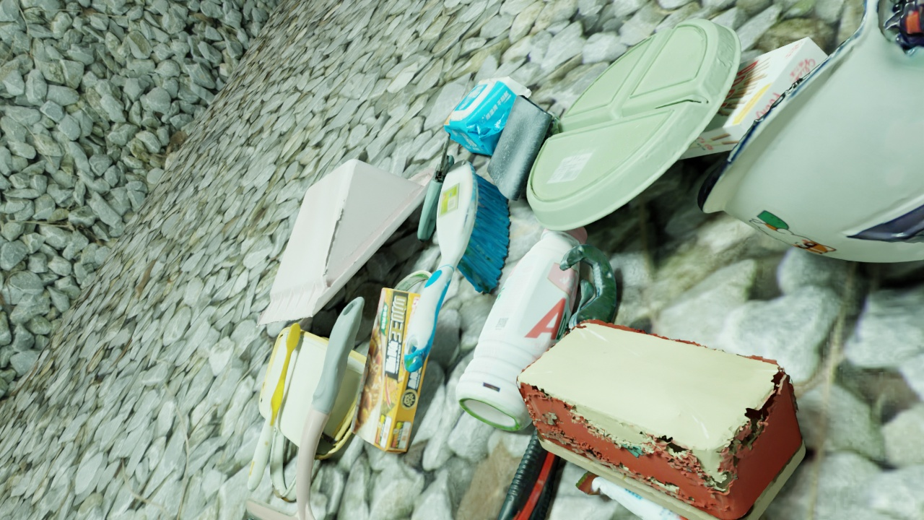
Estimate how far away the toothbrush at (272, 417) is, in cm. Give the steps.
Edge pixels: (292, 323), (251, 491)
True size across the view ≈ 19.5 cm
Apparent size = √((292 − 251)² + (491 − 323)²) = 173 px
Focal length ≈ 660 px
Depth = focal length × true size / apparent size = 660 × 19.5 / 173 = 74.4 cm
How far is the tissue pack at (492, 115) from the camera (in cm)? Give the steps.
Edge pixels: (509, 76), (463, 147)
True size across the view ≈ 10.6 cm
Apparent size = √((509 − 463)² + (147 − 76)²) = 85 px
Depth = focal length × true size / apparent size = 660 × 10.6 / 85 = 82.3 cm
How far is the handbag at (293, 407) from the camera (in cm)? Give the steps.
Edge pixels: (322, 337), (287, 502)
True size across the view ≈ 19.3 cm
Apparent size = √((322 − 287)² + (502 − 337)²) = 169 px
Depth = focal length × true size / apparent size = 660 × 19.3 / 169 = 75.4 cm
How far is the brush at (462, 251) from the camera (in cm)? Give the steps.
Edge pixels: (467, 162), (418, 370)
True size across the view ≈ 21.3 cm
Apparent size = √((467 − 418)² + (370 − 162)²) = 214 px
Depth = focal length × true size / apparent size = 660 × 21.3 / 214 = 65.7 cm
